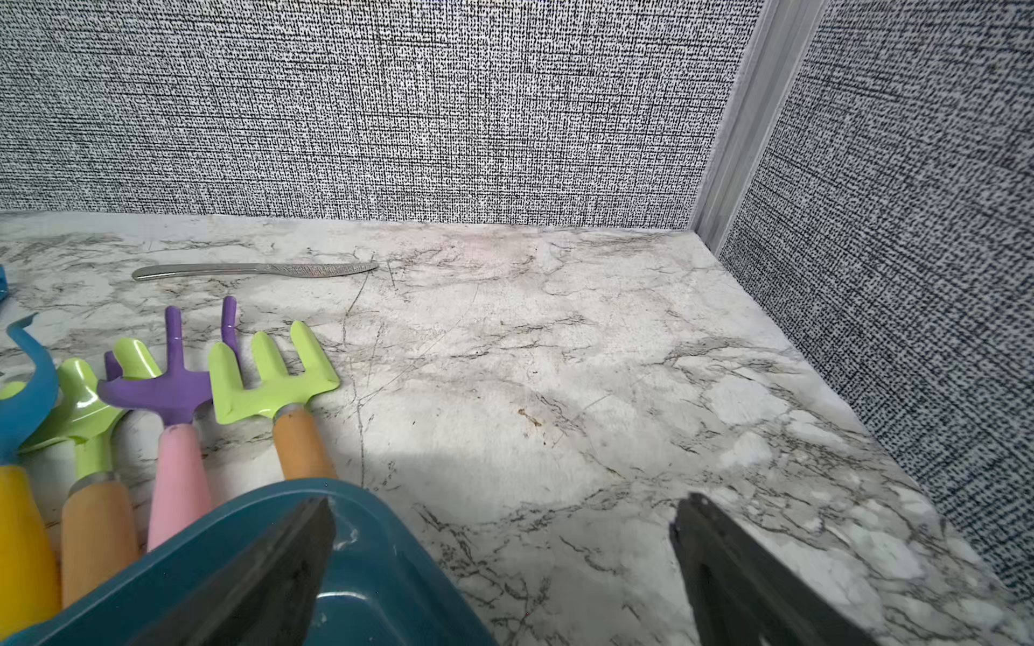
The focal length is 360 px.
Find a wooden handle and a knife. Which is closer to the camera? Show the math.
Wooden handle: at (296, 434), depth ≈ 20.6 cm
Knife: at (314, 270), depth ≈ 37.1 cm
Depths: 20.6 < 37.1
Closer to the camera: wooden handle
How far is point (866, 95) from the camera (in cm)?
30.7
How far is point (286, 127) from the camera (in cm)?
42.4
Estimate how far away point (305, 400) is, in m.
0.24
